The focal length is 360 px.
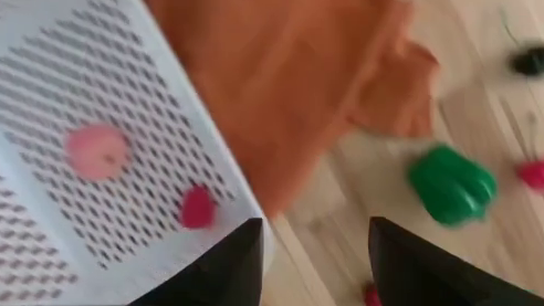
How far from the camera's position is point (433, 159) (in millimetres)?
225

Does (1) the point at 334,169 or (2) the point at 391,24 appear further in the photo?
(1) the point at 334,169

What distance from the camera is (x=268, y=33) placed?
22.4 centimetres

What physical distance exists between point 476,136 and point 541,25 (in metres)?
0.091

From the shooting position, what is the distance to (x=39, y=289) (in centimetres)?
22.0

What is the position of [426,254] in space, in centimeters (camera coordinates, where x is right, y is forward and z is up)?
(3.4, 7.6, -2.2)

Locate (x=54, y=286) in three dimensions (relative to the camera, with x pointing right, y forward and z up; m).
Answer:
(-0.138, 0.228, -0.085)

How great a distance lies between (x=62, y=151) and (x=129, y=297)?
10.4 centimetres

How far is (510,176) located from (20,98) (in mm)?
338

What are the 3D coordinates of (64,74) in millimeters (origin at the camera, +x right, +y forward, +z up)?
(-128, 227, 48)

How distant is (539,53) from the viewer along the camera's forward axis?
23.3cm

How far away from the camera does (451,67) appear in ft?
0.818

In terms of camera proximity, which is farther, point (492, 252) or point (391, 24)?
point (492, 252)

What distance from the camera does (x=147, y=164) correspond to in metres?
0.235

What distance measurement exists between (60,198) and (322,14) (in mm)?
205

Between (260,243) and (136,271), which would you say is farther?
(136,271)

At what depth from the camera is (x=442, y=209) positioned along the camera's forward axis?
0.219 meters

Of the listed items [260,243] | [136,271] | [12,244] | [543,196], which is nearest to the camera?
[260,243]

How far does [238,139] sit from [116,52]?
9.2 cm

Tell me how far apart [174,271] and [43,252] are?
8.4 centimetres

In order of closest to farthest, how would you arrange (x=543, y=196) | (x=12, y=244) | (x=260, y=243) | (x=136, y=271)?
(x=260, y=243) < (x=12, y=244) < (x=136, y=271) < (x=543, y=196)

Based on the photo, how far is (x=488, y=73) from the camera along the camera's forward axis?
25.1 cm

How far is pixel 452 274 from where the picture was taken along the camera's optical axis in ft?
0.216
